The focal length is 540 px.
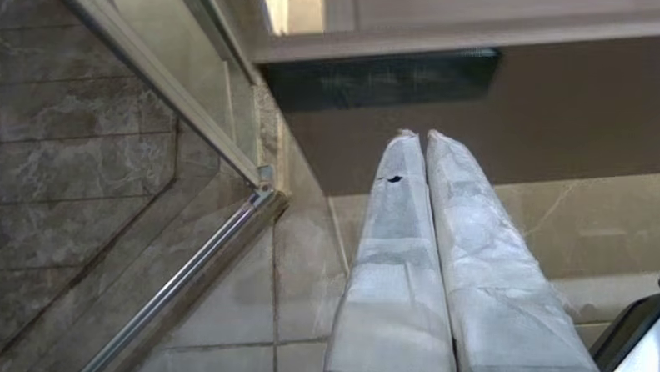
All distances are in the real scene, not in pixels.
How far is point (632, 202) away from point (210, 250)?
0.888 ft

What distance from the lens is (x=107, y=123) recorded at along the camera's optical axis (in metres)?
0.36

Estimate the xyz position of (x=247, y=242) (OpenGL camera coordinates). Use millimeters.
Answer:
(-51, -35, -346)

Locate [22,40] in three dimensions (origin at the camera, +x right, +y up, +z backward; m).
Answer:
(-0.205, 0.098, -0.378)

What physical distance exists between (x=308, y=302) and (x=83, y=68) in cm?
21.5

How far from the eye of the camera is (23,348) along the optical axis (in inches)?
13.13

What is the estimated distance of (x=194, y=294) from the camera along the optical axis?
0.34 meters

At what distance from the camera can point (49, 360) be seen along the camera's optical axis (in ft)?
1.08

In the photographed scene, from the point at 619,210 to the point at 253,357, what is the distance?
247 millimetres

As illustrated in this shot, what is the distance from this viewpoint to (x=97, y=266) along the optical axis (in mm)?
344

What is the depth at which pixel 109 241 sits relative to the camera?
34.7cm

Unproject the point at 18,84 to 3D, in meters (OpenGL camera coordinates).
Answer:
(-0.204, 0.067, -0.371)

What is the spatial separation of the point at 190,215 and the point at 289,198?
0.205 feet

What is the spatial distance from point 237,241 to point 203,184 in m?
0.04

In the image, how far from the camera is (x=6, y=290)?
1.122ft

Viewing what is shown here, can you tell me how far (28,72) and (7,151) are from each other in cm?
5.4

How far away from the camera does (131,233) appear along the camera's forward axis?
348 mm

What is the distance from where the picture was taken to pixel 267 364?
1.072 feet
